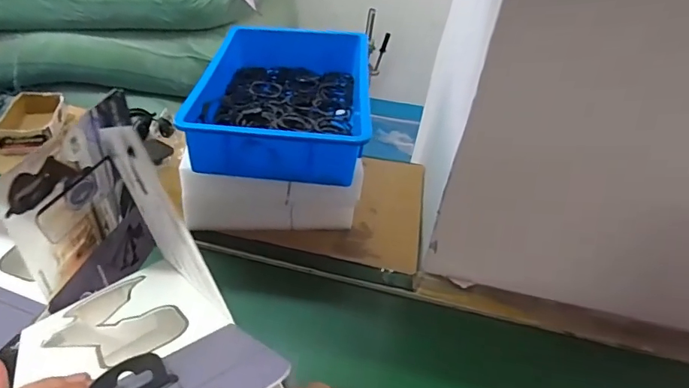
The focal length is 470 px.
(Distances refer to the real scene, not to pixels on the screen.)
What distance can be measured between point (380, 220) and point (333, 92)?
0.262m

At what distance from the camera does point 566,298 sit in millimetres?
980

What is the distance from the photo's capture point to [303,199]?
30.37 inches

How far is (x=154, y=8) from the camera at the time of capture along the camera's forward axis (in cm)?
152.1

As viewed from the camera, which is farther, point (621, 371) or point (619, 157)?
point (619, 157)

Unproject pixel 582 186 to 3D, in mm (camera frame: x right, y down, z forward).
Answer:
(421, -16, 941)

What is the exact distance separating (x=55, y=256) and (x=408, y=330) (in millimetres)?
555

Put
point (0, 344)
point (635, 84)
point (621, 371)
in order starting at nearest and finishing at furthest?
1. point (0, 344)
2. point (621, 371)
3. point (635, 84)

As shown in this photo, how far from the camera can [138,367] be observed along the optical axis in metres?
0.248

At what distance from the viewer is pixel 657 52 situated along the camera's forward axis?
2.628ft

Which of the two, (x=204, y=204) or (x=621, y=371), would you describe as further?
(x=204, y=204)

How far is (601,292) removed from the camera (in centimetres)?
93.4

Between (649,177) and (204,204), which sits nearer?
(204,204)

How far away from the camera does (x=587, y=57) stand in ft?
2.939

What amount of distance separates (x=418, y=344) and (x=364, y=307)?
0.342ft

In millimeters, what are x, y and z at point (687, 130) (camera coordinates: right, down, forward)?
(495, -95, 789)

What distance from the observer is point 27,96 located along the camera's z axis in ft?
3.160

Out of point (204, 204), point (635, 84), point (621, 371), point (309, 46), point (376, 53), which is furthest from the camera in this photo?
point (376, 53)

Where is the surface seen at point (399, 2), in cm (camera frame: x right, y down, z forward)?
(25.8, -96.9, 243.0)

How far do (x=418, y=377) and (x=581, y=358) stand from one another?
8.85 inches

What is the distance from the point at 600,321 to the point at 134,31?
1671 mm

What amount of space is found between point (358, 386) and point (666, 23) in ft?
2.396

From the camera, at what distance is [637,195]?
34.32 inches
